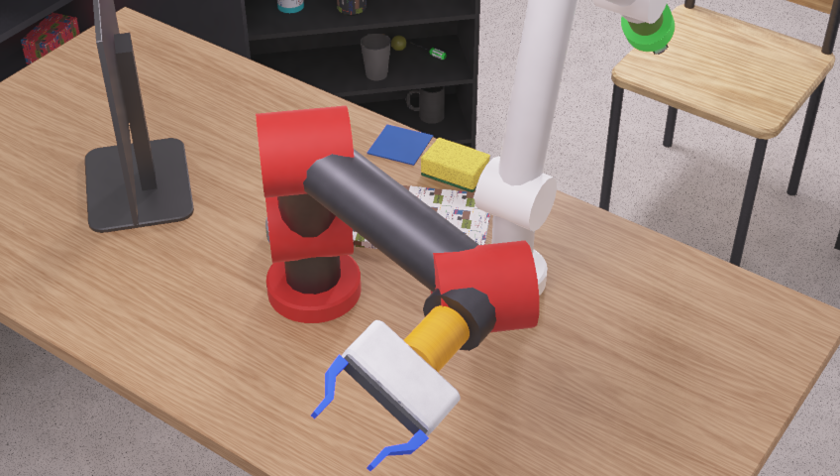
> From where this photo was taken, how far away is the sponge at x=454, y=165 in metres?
~2.11 m.
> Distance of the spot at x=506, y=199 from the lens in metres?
~1.80 m.
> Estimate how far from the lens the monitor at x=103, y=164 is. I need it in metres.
~2.16 m.
